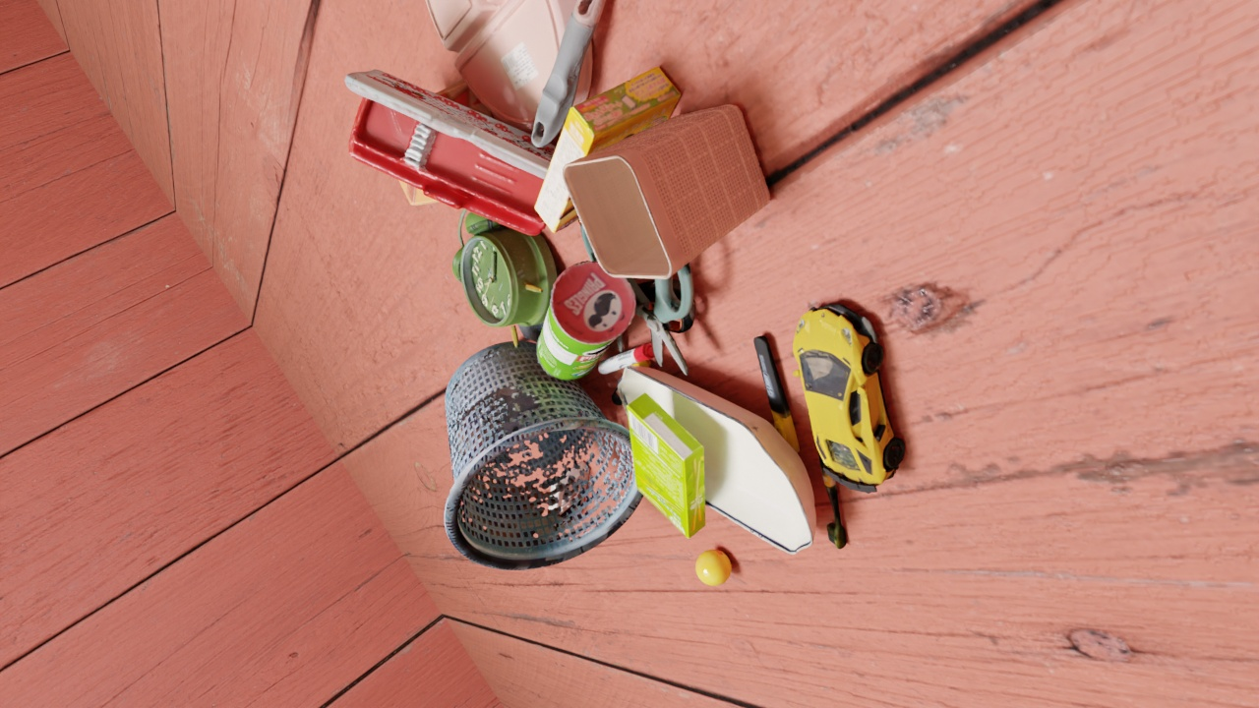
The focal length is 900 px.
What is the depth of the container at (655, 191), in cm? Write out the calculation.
Edges: (587, 235), (759, 160)
Actual size across the line of sight ≈ 13.5 cm
Size in the image = √((759 − 587)² + (235 − 160)²) = 188 px
Distance from the camera = focal length × actual size ÷ size in the image = 900 × 13.5 ÷ 188 = 64.6 cm
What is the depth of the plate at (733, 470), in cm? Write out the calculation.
Edges: (643, 368), (802, 550)
Actual size across the line of sight ≈ 22.9 cm
Size in the image = √((802 − 643)² + (550 − 368)²) = 242 px
Distance from the camera = focal length × actual size ÷ size in the image = 900 × 22.9 ÷ 242 = 85.2 cm
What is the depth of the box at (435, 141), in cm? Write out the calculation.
Edges: (345, 80), (547, 169)
Actual size across the line of sight ≈ 19.9 cm
Size in the image = √((547 − 345)² + (169 − 80)²) = 221 px
Distance from the camera = focal length × actual size ÷ size in the image = 900 × 19.9 ÷ 221 = 81.0 cm
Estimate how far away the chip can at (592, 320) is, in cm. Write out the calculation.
Edges: (609, 275), (547, 374)
Actual size across the line of sight ≈ 11.2 cm
Size in the image = √((609 − 547)² + (374 − 275)²) = 117 px
Distance from the camera = focal length × actual size ÷ size in the image = 900 × 11.2 ÷ 117 = 86.2 cm
